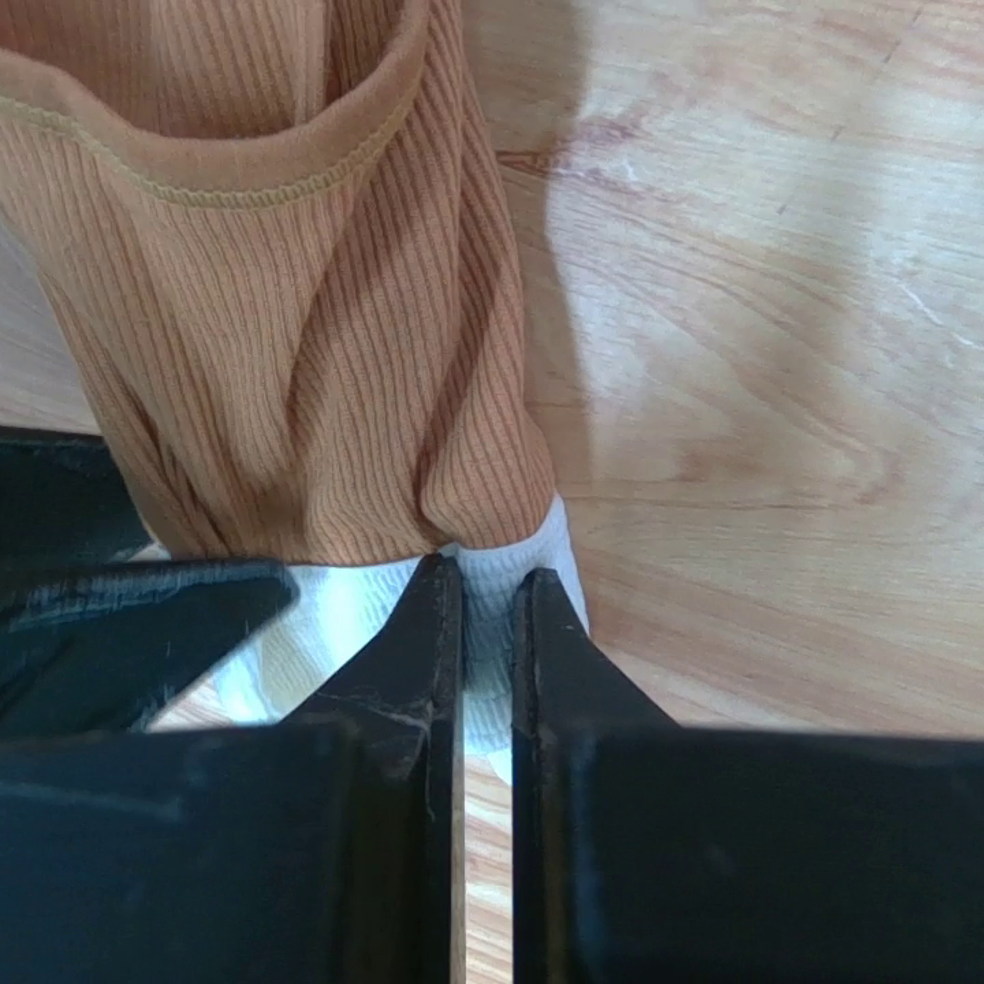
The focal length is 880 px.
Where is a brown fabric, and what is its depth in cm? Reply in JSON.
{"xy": [231, 148], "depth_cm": 11.4}
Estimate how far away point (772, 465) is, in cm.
14.1
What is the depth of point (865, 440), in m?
0.14
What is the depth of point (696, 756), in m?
0.03
